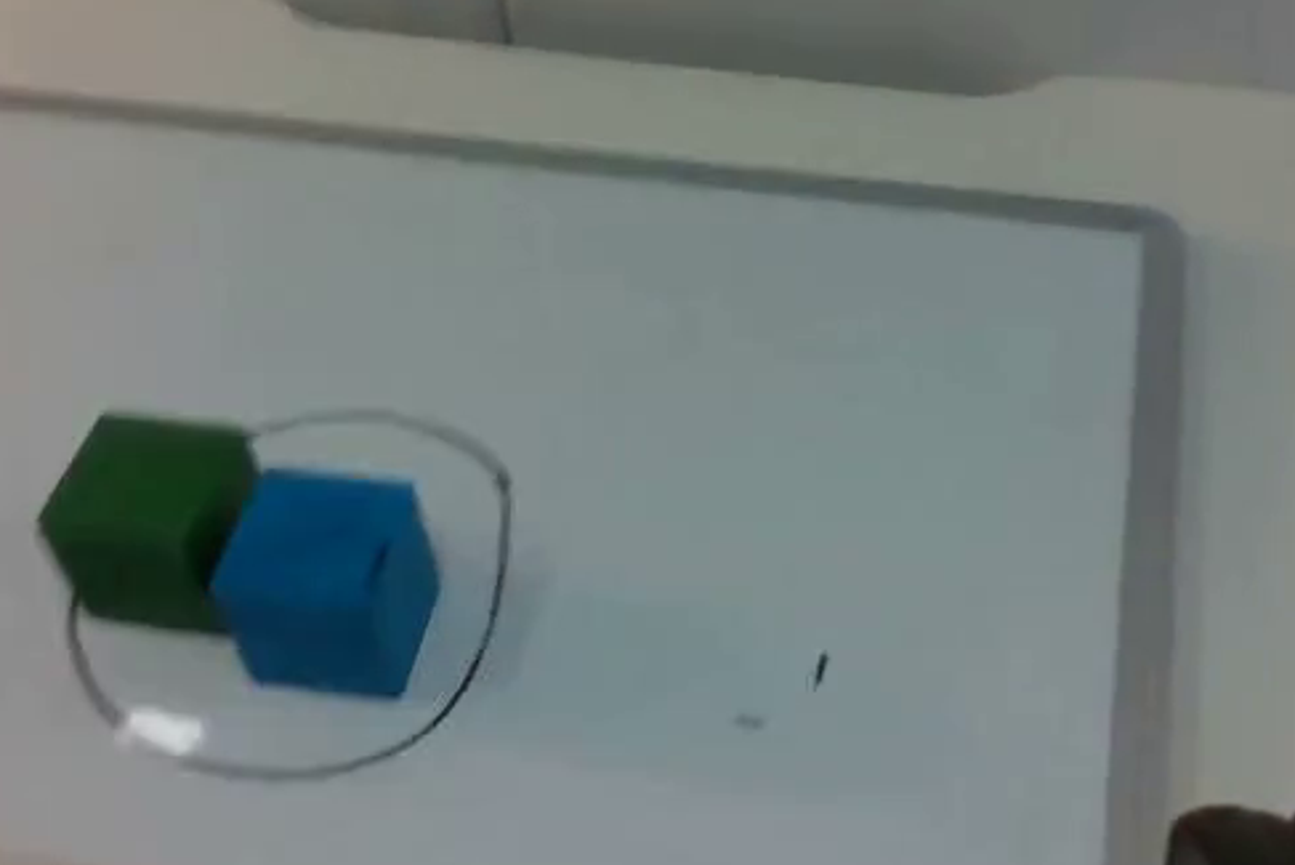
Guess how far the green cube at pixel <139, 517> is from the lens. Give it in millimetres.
491 millimetres

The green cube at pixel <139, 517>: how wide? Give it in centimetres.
5.4 centimetres

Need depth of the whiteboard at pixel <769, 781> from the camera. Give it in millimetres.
472 millimetres

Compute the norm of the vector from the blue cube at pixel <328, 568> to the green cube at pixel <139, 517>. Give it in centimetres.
6.5 centimetres

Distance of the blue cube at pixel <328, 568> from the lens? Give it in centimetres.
47.2 centimetres

